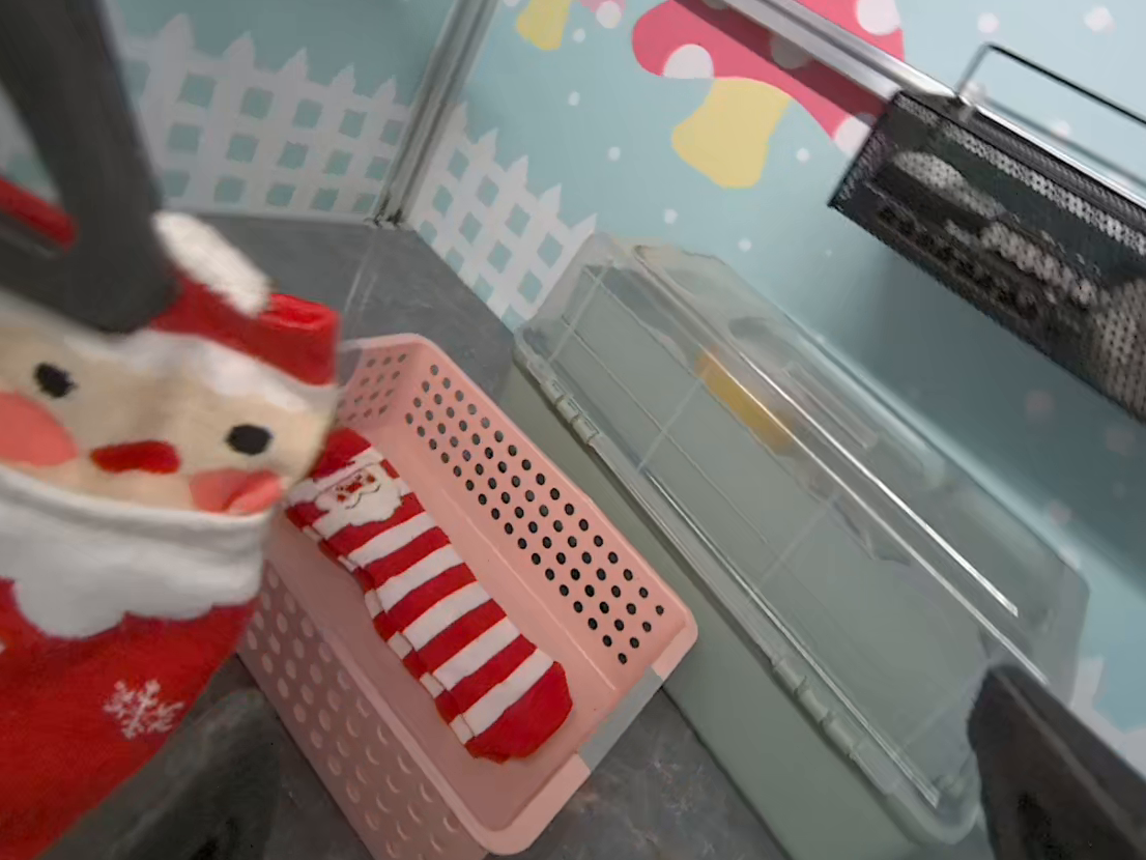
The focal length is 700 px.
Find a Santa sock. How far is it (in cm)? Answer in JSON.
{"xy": [493, 682], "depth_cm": 42.2}
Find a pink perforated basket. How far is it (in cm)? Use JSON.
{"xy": [437, 806], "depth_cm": 29.9}
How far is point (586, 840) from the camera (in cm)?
39.5
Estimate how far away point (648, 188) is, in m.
0.762
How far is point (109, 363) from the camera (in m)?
0.136
